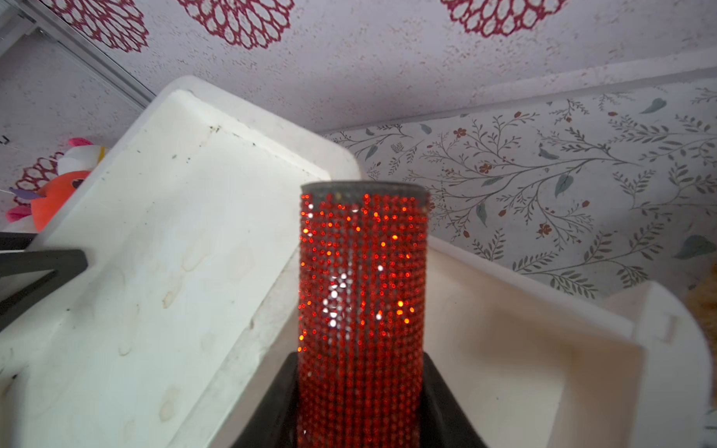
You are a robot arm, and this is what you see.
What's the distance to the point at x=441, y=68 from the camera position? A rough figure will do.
roughly 16 in
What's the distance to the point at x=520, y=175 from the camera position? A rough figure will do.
roughly 14 in
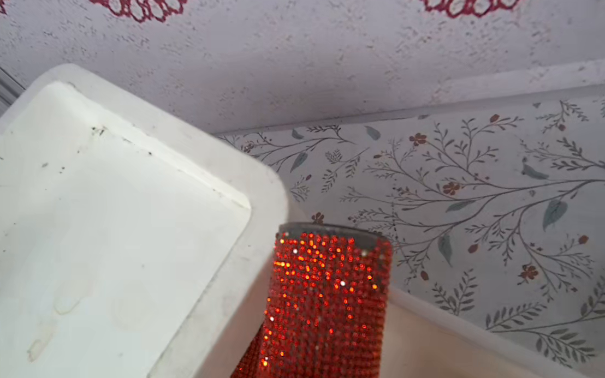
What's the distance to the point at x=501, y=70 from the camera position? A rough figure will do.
roughly 18 in
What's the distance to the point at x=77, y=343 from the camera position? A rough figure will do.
roughly 6 in
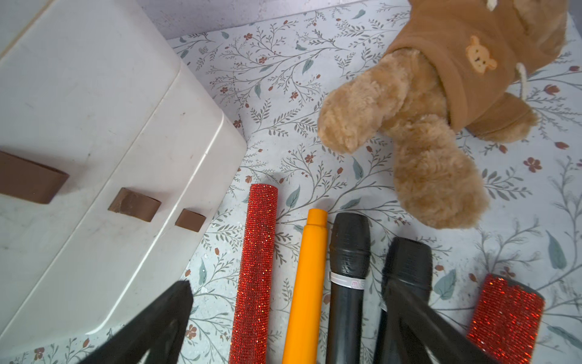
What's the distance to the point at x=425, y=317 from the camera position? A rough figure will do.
roughly 3 in
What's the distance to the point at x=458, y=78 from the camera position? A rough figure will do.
roughly 8 in
